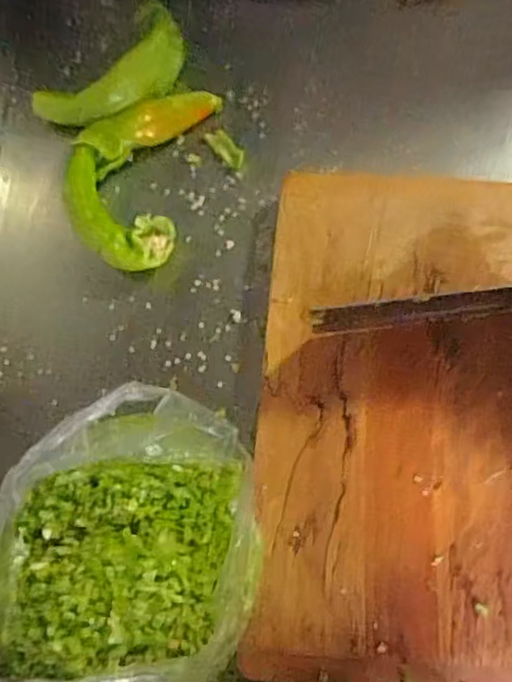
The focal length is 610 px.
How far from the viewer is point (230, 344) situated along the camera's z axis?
2.089 ft

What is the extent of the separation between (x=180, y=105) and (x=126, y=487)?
42.0 cm

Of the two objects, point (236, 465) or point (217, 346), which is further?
point (217, 346)

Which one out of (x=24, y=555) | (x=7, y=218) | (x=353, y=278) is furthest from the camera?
(x=7, y=218)

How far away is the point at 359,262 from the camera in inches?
23.83

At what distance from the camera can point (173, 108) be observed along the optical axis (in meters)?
0.713

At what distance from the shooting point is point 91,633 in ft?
1.522

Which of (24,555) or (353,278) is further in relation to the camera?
(353,278)

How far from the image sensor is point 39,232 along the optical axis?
0.778 m

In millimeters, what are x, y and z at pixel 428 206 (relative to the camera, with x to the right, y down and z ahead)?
(177, -131, 618)

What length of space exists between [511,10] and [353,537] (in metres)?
0.723

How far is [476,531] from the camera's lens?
51.2 centimetres

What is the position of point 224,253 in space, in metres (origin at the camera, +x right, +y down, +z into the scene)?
(-0.027, -0.085, 0.673)

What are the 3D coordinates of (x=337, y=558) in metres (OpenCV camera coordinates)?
(0.074, 0.201, 0.528)

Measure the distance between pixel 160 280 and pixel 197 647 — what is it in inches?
14.49

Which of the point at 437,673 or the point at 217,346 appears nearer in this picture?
the point at 437,673

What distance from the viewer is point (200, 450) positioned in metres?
0.538

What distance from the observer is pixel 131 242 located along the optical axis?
65.2cm

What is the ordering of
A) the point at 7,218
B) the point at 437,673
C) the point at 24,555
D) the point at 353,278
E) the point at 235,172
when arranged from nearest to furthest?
the point at 437,673 → the point at 24,555 → the point at 353,278 → the point at 235,172 → the point at 7,218

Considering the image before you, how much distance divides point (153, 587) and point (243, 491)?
11.0cm

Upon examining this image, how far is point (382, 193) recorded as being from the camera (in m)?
0.628

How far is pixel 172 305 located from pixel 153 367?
69mm

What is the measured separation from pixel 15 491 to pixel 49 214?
37.6 cm
